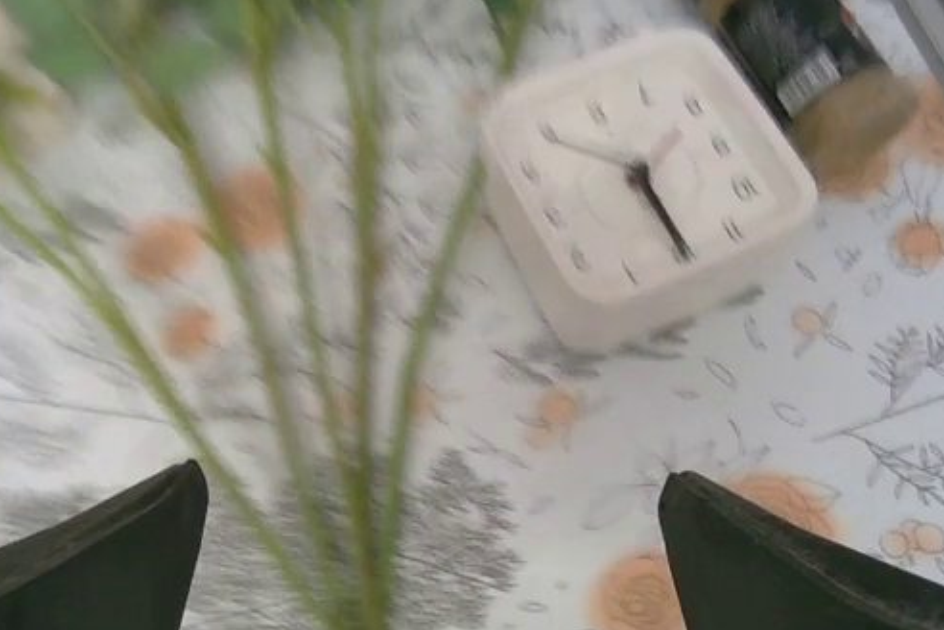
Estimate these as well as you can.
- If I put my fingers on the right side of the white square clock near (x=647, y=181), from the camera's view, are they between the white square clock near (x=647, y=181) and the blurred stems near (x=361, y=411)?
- no
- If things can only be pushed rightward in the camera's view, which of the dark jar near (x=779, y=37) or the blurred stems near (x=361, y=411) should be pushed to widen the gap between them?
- the dark jar
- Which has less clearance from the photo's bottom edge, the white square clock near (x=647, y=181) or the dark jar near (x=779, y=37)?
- the white square clock
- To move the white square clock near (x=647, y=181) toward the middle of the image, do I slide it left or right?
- left
